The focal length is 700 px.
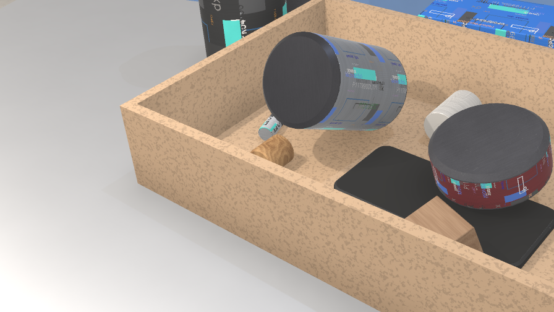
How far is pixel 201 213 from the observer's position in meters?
0.535

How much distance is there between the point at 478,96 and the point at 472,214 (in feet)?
0.521

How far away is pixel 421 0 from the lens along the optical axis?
113.7cm

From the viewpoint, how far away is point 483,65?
1.974ft

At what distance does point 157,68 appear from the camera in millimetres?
751

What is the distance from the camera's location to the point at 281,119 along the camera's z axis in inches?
21.20

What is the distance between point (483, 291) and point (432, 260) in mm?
32

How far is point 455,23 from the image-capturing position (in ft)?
2.035

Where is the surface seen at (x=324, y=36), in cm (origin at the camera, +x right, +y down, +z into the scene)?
(3.6, -9.1, 52.8)

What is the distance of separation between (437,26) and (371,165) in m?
0.149

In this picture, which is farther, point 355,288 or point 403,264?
point 355,288

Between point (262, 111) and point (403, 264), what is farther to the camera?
point (262, 111)

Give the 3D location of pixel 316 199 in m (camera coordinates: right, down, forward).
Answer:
(0.025, 0.027, 0.432)

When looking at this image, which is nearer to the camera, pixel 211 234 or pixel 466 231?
pixel 466 231

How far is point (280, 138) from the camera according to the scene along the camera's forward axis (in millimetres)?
567

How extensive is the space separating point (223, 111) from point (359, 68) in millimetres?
145

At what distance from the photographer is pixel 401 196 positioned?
522mm

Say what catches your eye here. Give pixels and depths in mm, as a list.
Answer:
- cylinder (276, 150): 558 mm
- can (332, 83): 507 mm
